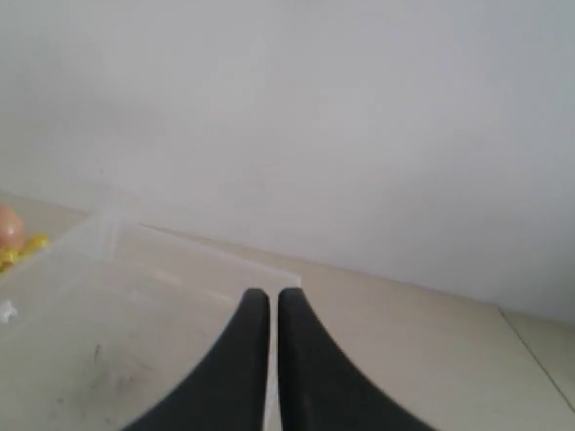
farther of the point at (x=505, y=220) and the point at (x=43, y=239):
the point at (x=505, y=220)
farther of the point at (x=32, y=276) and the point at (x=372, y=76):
the point at (x=372, y=76)
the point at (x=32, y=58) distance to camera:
0.624 m
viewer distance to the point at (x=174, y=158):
0.670 m
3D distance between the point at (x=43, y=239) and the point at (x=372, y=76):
0.435 m
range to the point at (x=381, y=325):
0.611 m
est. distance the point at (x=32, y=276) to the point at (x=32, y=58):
0.327 m
